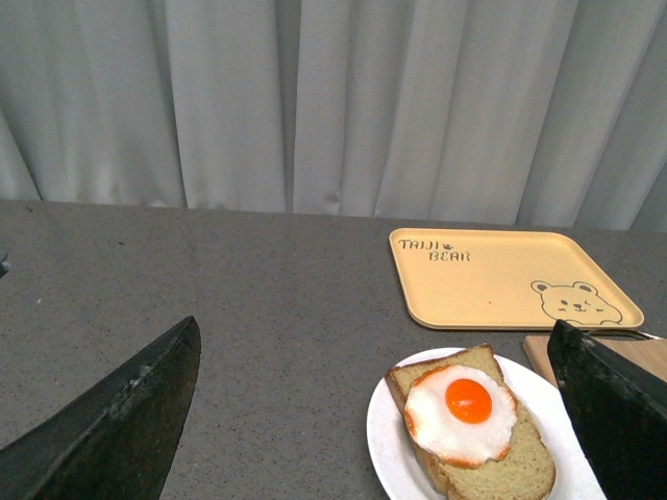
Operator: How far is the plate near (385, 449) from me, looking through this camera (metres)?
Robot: approx. 0.344 m
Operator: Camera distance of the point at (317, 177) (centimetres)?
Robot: approx. 69.8 cm
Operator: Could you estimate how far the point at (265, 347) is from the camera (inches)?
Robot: approx. 18.5 in
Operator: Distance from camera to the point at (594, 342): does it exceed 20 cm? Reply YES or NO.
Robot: NO
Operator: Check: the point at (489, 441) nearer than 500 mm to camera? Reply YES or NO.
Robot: YES
